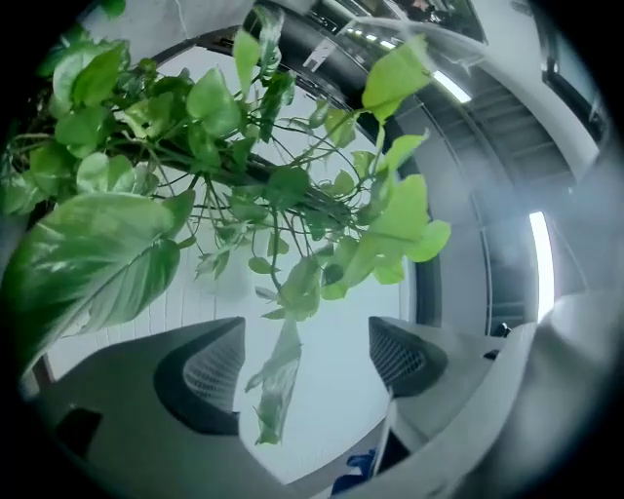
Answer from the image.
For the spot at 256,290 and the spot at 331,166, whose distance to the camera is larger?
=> the spot at 331,166
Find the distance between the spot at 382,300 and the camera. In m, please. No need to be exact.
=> roughly 1.28m
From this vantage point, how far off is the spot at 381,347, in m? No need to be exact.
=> roughly 0.07m
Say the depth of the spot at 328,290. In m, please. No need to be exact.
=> roughly 0.38m
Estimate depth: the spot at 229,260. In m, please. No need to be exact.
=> roughly 0.59m
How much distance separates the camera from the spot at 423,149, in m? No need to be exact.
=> roughly 1.76m
